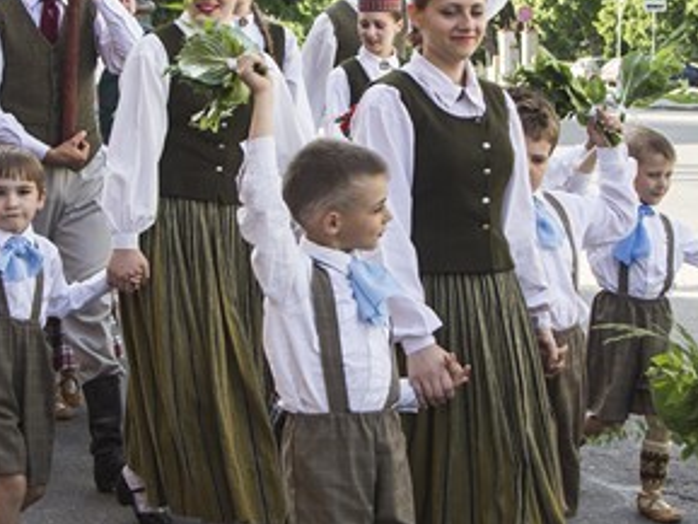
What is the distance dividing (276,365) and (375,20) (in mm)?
3856

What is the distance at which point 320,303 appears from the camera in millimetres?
4252

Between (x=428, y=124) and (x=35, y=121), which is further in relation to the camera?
(x=35, y=121)

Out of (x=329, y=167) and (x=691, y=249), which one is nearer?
(x=329, y=167)

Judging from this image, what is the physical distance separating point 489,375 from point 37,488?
1.72 meters

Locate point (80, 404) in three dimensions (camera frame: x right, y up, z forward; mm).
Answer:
(-1312, -696, 8614)

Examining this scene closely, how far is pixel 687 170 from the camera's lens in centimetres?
2272

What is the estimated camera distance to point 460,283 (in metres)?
4.70

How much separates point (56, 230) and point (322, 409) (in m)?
2.97

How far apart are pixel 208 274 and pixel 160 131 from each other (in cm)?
53

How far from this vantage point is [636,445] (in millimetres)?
7688

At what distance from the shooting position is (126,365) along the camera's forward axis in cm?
625

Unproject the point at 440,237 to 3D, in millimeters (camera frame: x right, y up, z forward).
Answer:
(244, 65, 4685)

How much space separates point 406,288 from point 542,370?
0.56m

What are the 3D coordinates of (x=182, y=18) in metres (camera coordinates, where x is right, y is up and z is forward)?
(-0.58, 0.85, 6.09)

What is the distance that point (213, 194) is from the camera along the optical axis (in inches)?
239

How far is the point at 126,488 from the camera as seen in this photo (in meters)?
6.63

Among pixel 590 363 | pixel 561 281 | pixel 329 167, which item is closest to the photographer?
pixel 329 167

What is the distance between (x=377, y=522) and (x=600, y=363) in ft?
8.04

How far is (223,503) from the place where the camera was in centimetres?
580

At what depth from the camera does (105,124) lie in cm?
1039

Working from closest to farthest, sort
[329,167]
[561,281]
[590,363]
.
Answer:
1. [329,167]
2. [561,281]
3. [590,363]

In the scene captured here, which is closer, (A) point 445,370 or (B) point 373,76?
(A) point 445,370
